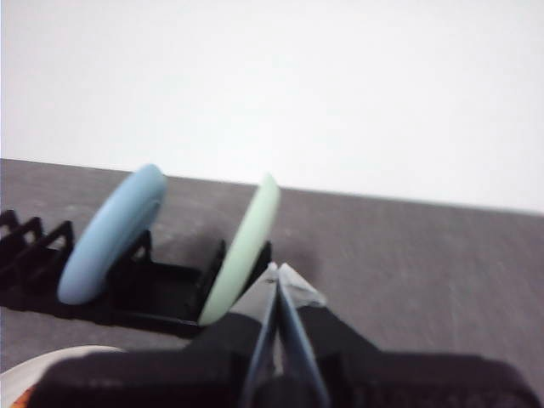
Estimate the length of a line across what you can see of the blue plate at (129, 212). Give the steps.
Real size ≈ 18.1 cm
Edge pixels: (63, 302), (159, 170)
Size in the image = √((159 - 63)² + (302 - 170)²) = 163 px
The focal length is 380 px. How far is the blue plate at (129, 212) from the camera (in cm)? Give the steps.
Depth = focal length · real size / size in the image = 380 · 18.1 / 163 = 42.2 cm
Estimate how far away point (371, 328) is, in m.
0.486
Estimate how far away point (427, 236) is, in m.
0.692
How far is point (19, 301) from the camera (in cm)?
48.6
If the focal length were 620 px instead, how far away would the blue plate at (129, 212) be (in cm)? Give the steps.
Depth = focal length · real size / size in the image = 620 · 18.1 / 163 = 68.8 cm
